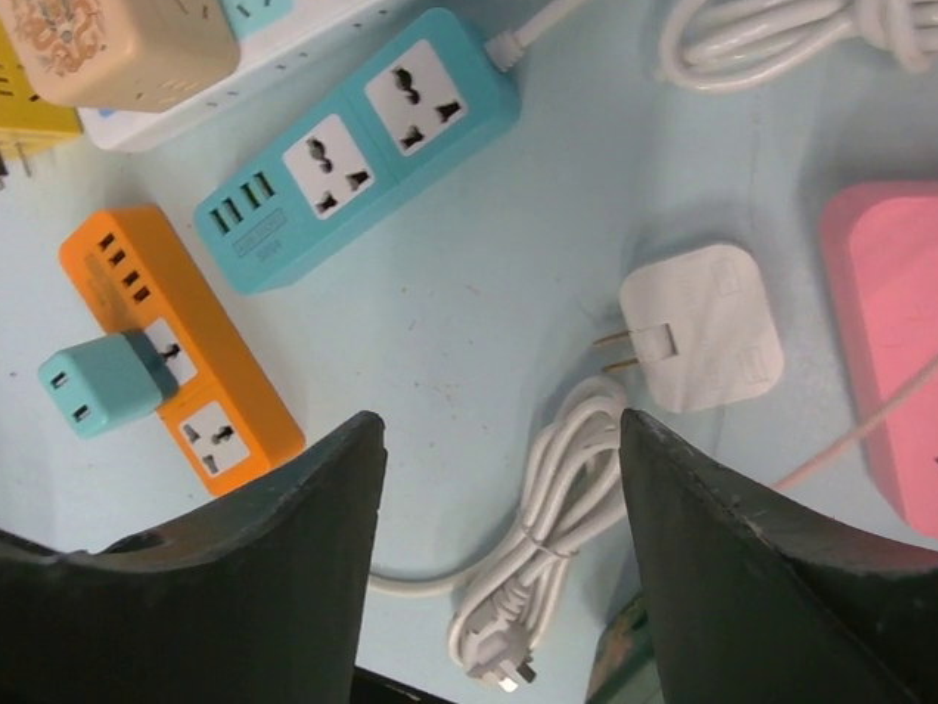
Tell me the name of whichever is closer to the gripper's fingertips, the white plug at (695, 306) or the orange power strip at (127, 261). The white plug.
To move the pink power strip at (926, 239) onto the spot where the white plug at (695, 306) is, which way and how far in camera left/right, up/down and forward/back? Left by 5.8 centimetres; down by 1.7 centimetres; forward by 5.5 centimetres.
